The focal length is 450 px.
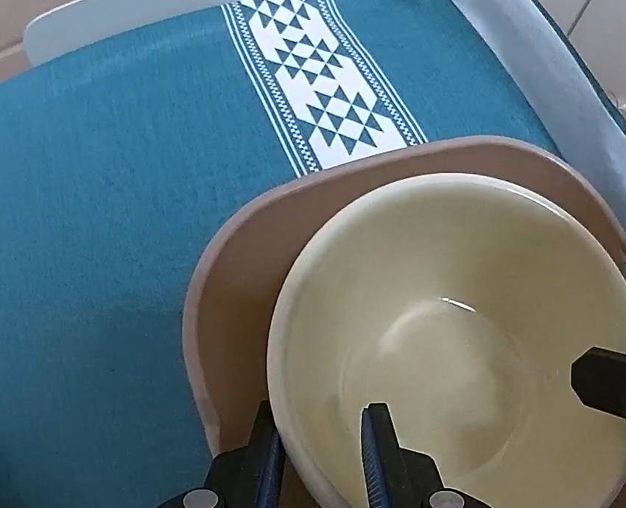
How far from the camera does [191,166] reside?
22.4 cm

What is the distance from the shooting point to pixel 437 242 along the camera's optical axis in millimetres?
142

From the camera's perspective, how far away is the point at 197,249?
0.675 ft

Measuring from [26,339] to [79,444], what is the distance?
56 millimetres

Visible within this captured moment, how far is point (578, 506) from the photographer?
10.7 centimetres

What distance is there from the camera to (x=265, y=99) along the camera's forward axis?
24.5cm

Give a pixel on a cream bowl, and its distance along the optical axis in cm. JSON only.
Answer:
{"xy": [461, 359], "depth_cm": 15.3}

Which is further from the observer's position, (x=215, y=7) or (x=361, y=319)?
(x=215, y=7)

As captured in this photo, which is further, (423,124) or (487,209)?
(423,124)

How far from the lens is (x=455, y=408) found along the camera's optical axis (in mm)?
149

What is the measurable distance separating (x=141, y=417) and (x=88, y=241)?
8.9cm

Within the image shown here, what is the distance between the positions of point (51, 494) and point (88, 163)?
165 mm

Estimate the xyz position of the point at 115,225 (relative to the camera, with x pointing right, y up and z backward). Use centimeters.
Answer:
(-9.6, 1.6, -20.6)

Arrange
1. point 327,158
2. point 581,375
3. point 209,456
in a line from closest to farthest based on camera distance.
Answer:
point 581,375 < point 209,456 < point 327,158

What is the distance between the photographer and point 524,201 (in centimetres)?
13.0

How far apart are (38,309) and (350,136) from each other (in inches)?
7.18

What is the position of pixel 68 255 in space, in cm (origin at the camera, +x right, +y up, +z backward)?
(-11.9, 0.3, -19.7)

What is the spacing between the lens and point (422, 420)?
0.485ft

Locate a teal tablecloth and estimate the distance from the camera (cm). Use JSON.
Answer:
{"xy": [29, 205], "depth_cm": 20.5}

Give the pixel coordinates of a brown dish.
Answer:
(236, 293)
